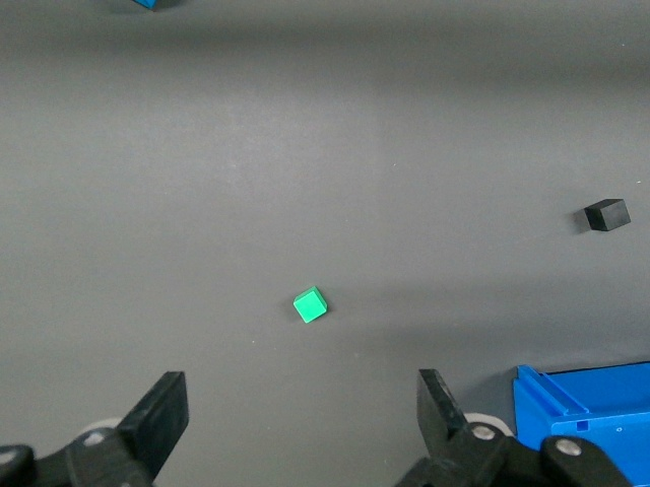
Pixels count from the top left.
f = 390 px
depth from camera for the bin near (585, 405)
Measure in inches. 20.5 inches
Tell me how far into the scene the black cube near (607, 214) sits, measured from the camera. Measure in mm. 547 millimeters
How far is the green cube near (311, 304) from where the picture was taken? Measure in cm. 56.9 centimeters
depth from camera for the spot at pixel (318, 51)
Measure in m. 0.555 meters
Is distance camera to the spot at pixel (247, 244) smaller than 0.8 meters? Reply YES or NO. YES
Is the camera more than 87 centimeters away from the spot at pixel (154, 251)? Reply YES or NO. NO
